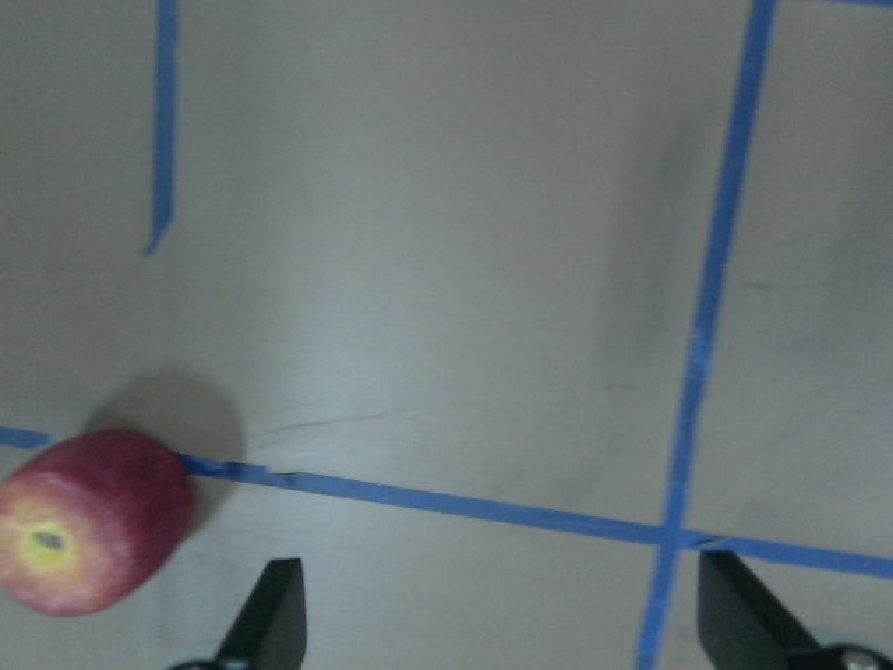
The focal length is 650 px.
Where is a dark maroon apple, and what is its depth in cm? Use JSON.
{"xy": [98, 510], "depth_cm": 26.0}
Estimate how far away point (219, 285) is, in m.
0.29
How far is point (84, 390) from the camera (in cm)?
31.1
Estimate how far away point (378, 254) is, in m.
0.28
